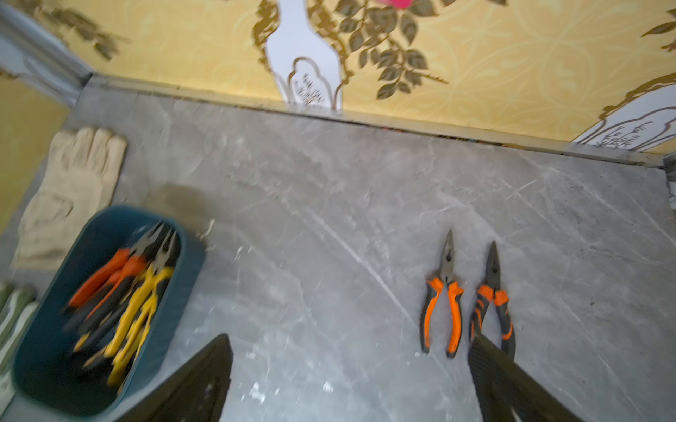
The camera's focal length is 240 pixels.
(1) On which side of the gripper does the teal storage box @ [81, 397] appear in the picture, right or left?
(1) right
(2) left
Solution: (2)
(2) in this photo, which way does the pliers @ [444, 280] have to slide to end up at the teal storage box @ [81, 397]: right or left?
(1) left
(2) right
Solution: (1)
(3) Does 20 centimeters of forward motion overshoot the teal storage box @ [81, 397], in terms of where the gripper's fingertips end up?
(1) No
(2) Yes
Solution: (2)
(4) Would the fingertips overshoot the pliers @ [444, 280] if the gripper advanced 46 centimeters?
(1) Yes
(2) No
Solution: (1)
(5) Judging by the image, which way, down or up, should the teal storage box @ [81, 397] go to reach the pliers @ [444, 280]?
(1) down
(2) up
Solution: (2)
